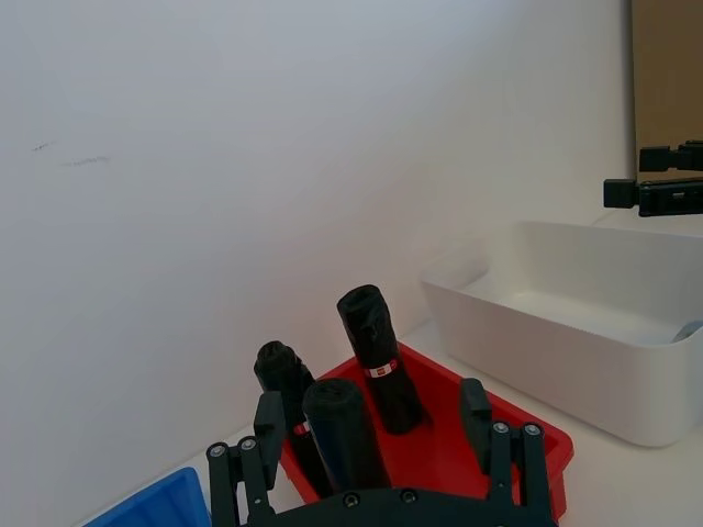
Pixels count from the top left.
(1) What's the length of the vector from the surface at (x=148, y=78) to the surface at (x=73, y=468)?
A. 24.8 centimetres
B. 41.0 centimetres
Solution: B
(2) What's the length of the vector from the surface at (x=646, y=208) to the surface at (x=125, y=506)?
A. 46.3 centimetres
B. 31.7 centimetres
C. 98.9 centimetres
D. 67.7 centimetres
Solution: A
(3) What's the length of the vector from the surface at (x=508, y=452) to the surface at (x=103, y=395)?
A. 72.0 centimetres
B. 44.7 centimetres
Solution: B
(4) How much farther from the camera is the surface at (x=659, y=258) than the surface at (x=125, y=506)?
A. 4.7 centimetres
B. 9.7 centimetres
Solution: B
(5) the surface at (x=148, y=78) or the surface at (x=508, y=452) nearer to camera
A. the surface at (x=148, y=78)
B. the surface at (x=508, y=452)
Solution: B
